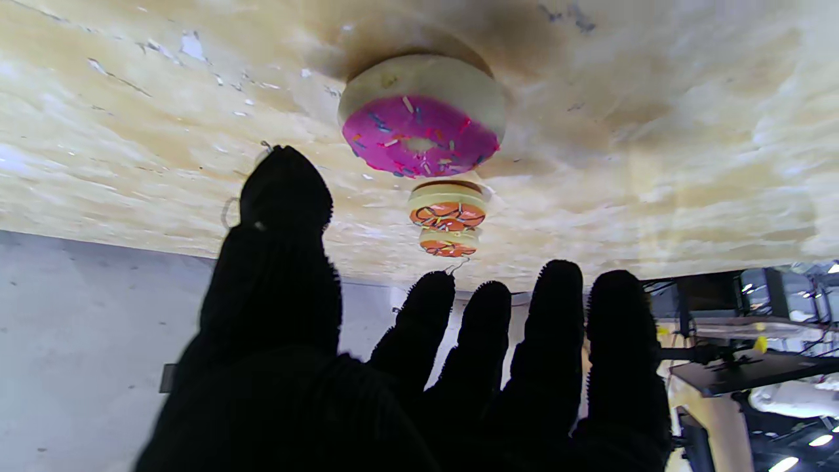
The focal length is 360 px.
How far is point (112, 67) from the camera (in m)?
0.131
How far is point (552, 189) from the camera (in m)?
0.210
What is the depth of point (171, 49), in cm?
12.1
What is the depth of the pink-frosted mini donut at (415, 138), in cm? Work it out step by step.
Actual size: about 5.3 cm
Edges: (346, 139), (494, 132)
Size in pixels = sqrt((494 - 346)^2 + (139 - 132)^2) = 148 px
Distance from the camera = focal length * actual size / size in pixels = 360 * 5.3 / 148 = 12.9 cm
